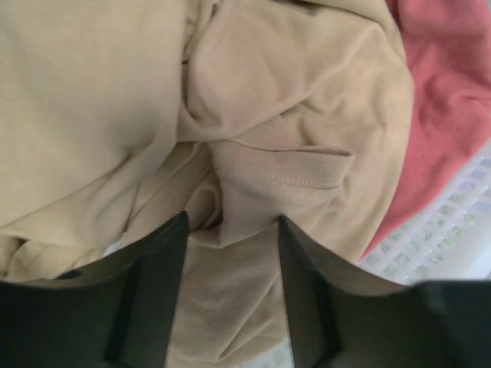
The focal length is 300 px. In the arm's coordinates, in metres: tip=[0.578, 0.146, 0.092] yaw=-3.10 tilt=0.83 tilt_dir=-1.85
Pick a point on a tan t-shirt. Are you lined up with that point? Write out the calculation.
Tan t-shirt: at (116, 92)
Spot straight below the gripper: (232, 221)
Error right in the image ~ -0.051 m
Error up in the image ~ 0.057 m
Image right, in the arm's axes = (cos(yaw), sin(yaw)) = (cos(-3.10), sin(-3.10)) = (-0.999, -0.042)
Image up, in the arm's axes = (-sin(yaw), cos(yaw)) = (0.042, -0.999)
Move = error right * image right + error up * image up = -0.051 * (-0.999, -0.042) + 0.057 * (0.042, -0.999) = (0.053, -0.055) m
Goal = tip + move = (0.578, 0.146) + (0.053, -0.055) = (0.631, 0.091) m
Length of the move = sqrt(0.053**2 + (-0.055)**2) = 0.076 m
Lined up (within 0.02 m)? 0.076 >= 0.02, so no
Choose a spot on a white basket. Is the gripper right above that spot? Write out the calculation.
White basket: at (453, 230)
Spot straight below the gripper: (232, 221)
Error right in the image ~ 0.127 m
Error up in the image ~ -0.009 m
Image right, in the arm's axes = (cos(yaw), sin(yaw)) = (cos(-3.10), sin(-3.10)) = (-0.999, -0.042)
Image up, in the arm's axes = (-sin(yaw), cos(yaw)) = (0.042, -0.999)
Move = error right * image right + error up * image up = 0.127 * (-0.999, -0.042) + (-0.009) * (0.042, -0.999) = (-0.127, 0.004) m
Goal = tip + move = (0.578, 0.146) + (-0.127, 0.004) = (0.451, 0.150) m
Length of the move = sqrt((-0.127)**2 + 0.004**2) = 0.127 m
Lined up (within 0.02 m)? 0.127 >= 0.02, so no
